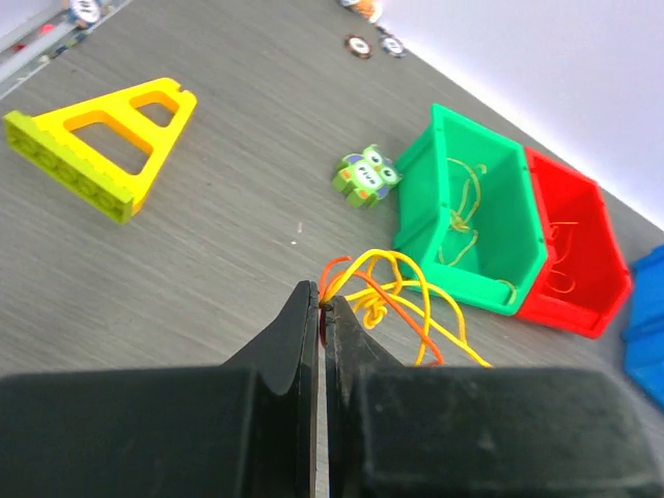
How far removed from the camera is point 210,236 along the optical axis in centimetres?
35.5

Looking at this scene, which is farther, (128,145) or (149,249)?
(128,145)

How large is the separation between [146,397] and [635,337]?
61.8cm

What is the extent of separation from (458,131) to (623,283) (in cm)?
22.9

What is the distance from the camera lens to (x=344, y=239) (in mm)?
415

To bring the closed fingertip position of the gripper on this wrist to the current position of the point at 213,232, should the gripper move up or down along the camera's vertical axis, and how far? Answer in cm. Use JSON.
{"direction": "up", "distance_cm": 3.2}

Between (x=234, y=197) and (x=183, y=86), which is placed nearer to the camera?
(x=234, y=197)

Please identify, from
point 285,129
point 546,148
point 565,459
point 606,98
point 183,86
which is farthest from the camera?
point 546,148

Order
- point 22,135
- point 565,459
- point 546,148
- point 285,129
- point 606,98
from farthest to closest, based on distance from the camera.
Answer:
point 546,148, point 606,98, point 285,129, point 22,135, point 565,459

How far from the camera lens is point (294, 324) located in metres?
0.111

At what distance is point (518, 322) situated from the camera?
0.469 metres

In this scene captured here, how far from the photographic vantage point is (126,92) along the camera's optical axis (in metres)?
0.362

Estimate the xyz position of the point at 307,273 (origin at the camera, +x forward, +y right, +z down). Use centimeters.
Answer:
(38.0, -2.1, 2.1)

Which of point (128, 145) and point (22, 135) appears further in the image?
point (128, 145)

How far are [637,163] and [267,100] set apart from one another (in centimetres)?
57.6

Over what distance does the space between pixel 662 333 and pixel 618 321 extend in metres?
0.059

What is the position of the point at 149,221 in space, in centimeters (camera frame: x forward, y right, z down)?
(33.8, -13.8, -2.1)

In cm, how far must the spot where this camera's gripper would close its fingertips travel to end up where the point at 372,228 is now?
29.3

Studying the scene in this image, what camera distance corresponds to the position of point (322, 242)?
402 mm

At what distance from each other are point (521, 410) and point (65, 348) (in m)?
0.305

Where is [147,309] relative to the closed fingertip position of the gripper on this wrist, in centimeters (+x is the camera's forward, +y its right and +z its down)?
(15.9, -12.4, 2.3)

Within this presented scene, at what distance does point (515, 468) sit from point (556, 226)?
578 millimetres

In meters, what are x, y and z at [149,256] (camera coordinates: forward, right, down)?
(0.325, -0.132, 0.006)

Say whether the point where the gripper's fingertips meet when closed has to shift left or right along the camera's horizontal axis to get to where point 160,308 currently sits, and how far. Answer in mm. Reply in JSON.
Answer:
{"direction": "left", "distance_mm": 117}

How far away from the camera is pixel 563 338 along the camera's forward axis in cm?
49.0

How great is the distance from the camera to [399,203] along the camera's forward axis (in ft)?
1.537

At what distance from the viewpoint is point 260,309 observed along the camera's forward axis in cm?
34.6
